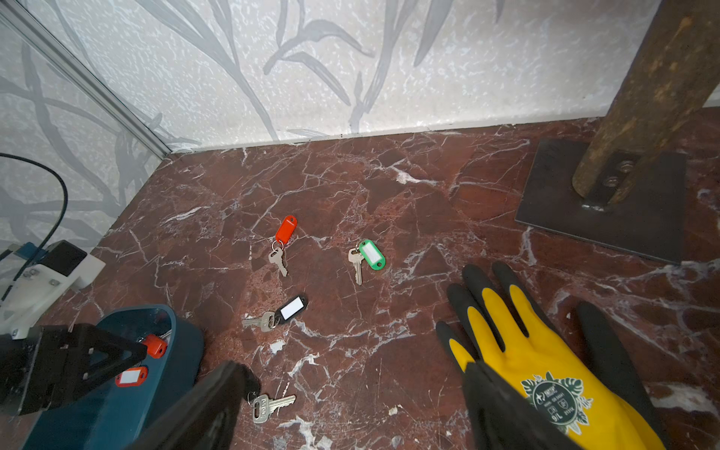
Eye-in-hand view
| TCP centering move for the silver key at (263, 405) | Left by 10 centimetres, down by 21 centimetres. |
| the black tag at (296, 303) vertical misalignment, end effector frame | Down by 15 centimetres. |
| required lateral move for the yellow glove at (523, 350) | Right. |
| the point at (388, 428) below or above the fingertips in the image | Below. |
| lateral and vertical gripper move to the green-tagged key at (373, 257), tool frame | Right by 3 centimetres, down by 10 centimetres. |
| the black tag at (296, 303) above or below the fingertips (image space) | Above. |
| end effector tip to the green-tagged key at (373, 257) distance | 25 centimetres. |
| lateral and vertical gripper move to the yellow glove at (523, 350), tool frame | Right by 15 centimetres, down by 11 centimetres. |
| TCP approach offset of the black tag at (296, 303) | 20 centimetres. |
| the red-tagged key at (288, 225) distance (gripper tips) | 34 centimetres. |
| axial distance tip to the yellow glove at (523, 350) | 10 centimetres. |
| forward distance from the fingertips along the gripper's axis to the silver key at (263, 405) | 11 centimetres. |
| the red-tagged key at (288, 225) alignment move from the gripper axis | Left by 11 centimetres, down by 9 centimetres. |
